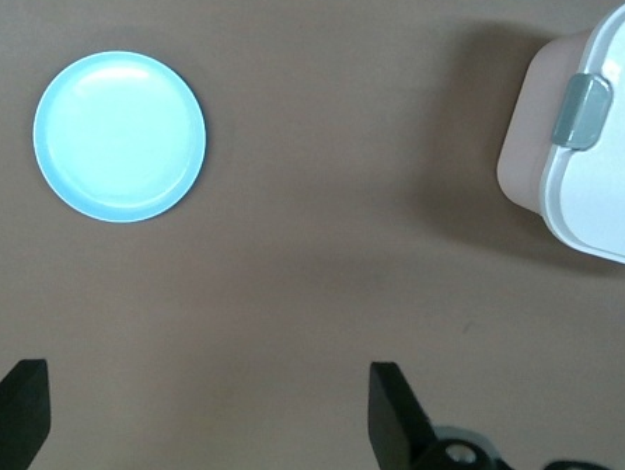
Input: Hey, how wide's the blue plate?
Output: Probably around 185 millimeters.
